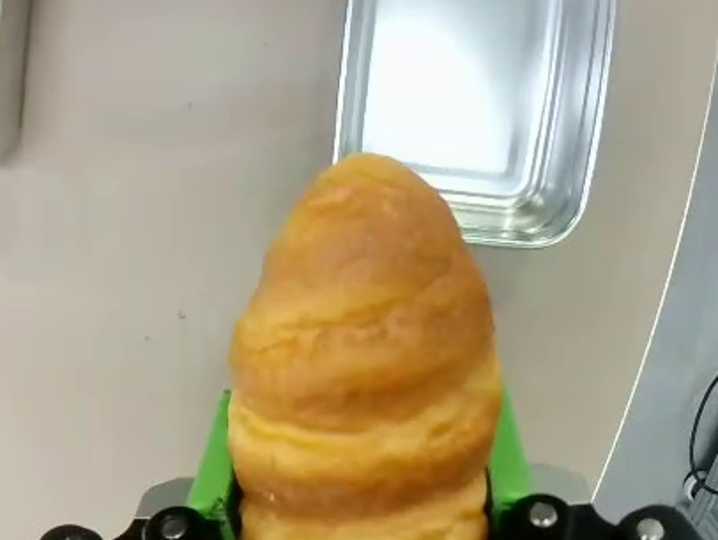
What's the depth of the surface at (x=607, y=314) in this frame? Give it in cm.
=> 38.2
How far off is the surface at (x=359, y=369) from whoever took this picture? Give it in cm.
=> 9.6
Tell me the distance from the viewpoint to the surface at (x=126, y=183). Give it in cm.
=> 33.9
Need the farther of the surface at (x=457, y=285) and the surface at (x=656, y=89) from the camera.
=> surface at (x=656, y=89)
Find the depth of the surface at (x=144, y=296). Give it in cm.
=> 36.0
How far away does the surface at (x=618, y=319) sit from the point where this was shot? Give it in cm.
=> 38.4
